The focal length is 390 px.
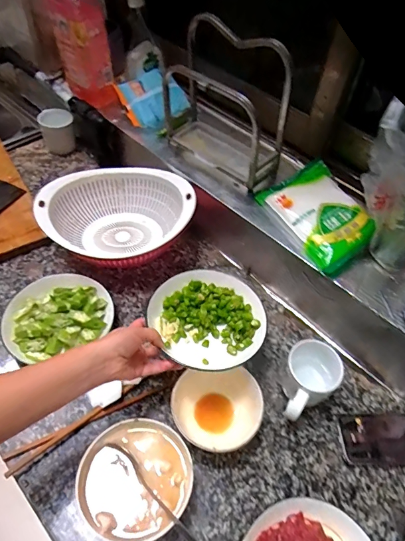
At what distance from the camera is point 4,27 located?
1077 millimetres

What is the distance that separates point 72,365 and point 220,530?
0.939 feet

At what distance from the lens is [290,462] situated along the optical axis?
1.806ft

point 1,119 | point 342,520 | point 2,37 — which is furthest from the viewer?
point 1,119

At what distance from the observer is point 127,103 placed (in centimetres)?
79.8

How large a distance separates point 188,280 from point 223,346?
0.394 ft

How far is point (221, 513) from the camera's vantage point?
508mm

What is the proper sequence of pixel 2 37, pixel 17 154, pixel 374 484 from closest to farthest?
1. pixel 374 484
2. pixel 17 154
3. pixel 2 37

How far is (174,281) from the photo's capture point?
614 mm

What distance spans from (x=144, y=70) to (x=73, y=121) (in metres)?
0.243

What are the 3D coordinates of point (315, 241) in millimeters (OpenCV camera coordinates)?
(182, -47, 628)

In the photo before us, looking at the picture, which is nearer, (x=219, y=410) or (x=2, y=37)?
(x=219, y=410)

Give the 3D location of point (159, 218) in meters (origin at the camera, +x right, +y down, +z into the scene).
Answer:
(-0.091, -0.107, 0.813)

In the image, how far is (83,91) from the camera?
2.791 ft

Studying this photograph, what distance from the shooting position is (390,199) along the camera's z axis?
538mm

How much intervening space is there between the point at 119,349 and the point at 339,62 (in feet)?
1.803

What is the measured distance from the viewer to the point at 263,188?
714 mm

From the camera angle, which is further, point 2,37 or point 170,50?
point 2,37

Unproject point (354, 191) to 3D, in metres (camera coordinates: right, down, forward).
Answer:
(0.265, -0.138, 0.678)

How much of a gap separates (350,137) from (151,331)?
503 millimetres

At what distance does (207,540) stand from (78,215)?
1.910ft

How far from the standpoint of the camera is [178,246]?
2.586 ft

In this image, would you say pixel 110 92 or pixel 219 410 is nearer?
pixel 219 410
